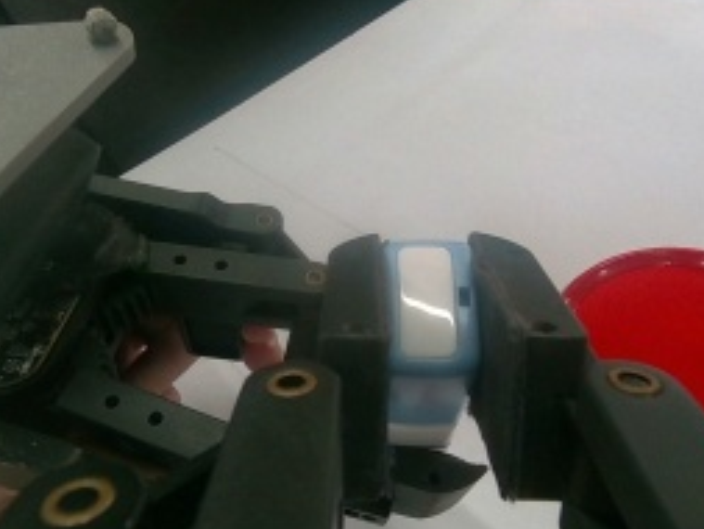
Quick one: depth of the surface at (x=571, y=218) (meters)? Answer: 0.270 m
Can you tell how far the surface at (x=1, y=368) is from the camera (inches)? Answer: 4.8 in
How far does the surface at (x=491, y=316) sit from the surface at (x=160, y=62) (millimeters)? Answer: 1164 mm
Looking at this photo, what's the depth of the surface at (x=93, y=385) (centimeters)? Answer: 12.9 cm
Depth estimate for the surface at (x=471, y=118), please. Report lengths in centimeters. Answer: 36.4 cm
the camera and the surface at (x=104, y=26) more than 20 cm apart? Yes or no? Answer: No
